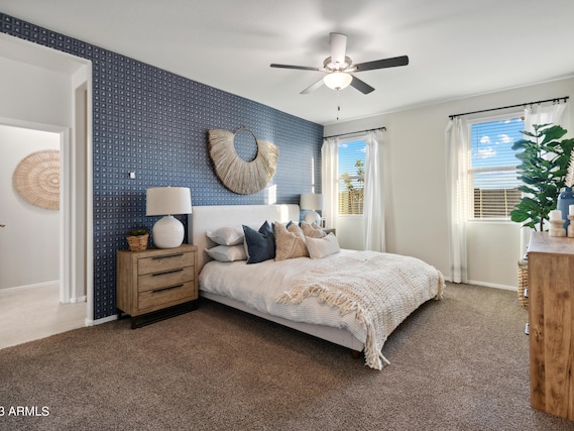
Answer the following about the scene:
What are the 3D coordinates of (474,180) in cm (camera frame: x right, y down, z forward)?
(267, -50, 415)

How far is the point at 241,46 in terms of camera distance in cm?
293

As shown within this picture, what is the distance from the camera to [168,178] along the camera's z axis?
11.6 ft

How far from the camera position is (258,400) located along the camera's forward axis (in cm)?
177

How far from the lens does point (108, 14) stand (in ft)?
8.11

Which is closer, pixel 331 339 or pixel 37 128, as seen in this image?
pixel 331 339

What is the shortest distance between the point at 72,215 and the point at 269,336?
2.82 metres

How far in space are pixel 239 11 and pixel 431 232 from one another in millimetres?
3806

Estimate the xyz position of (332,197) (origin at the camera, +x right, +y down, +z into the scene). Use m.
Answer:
(0.85, -0.34, 5.53)

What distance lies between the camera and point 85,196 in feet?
12.3

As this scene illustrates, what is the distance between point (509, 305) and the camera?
3266mm

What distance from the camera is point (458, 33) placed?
261 centimetres

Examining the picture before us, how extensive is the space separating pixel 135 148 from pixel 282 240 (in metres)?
1.86

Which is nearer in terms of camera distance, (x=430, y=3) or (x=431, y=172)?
(x=430, y=3)

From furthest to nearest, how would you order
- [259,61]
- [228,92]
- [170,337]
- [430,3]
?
1. [228,92]
2. [259,61]
3. [170,337]
4. [430,3]

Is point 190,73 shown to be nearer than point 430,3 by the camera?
No

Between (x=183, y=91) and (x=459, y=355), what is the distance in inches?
153

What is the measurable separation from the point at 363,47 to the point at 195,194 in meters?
2.50

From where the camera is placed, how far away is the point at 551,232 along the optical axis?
222 cm

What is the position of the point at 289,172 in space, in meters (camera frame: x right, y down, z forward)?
(0.04, -0.74, 5.09)

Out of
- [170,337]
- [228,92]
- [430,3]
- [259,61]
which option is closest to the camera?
[430,3]

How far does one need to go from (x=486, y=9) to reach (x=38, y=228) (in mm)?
5872

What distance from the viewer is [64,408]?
5.72 ft
